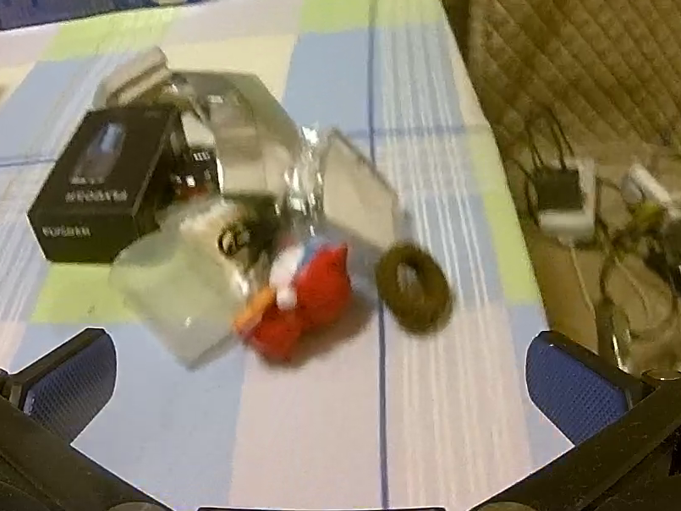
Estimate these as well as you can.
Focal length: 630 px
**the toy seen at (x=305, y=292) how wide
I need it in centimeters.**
The real width of the toy seen at (x=305, y=292) is roughly 4 cm.

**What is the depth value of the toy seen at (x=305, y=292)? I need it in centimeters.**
The toy seen at (x=305, y=292) lies at roughly 32 cm from the camera.

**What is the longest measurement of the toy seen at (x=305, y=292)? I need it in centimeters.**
The span of the toy seen at (x=305, y=292) along its longest direction is 7 cm.

